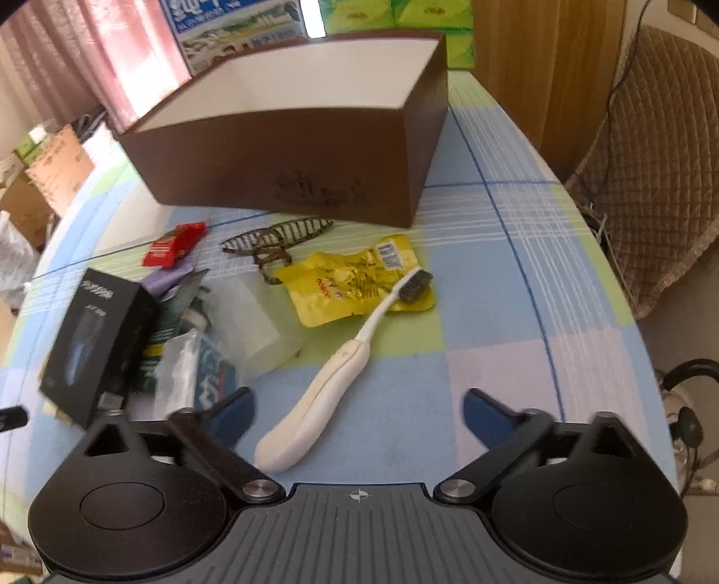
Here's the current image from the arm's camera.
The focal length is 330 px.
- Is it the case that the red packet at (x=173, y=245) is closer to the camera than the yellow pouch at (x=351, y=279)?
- no
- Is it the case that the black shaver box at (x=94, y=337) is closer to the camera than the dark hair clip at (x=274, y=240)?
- yes
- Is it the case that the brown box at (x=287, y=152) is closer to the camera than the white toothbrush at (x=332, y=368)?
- no
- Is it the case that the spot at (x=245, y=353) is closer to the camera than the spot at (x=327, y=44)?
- yes
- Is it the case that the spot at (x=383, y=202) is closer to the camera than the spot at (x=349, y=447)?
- no
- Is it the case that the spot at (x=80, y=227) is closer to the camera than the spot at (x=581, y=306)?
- no
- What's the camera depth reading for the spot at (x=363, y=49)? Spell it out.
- thirty-five centimetres
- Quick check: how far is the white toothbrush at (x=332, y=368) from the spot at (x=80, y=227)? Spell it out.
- fifty-four centimetres
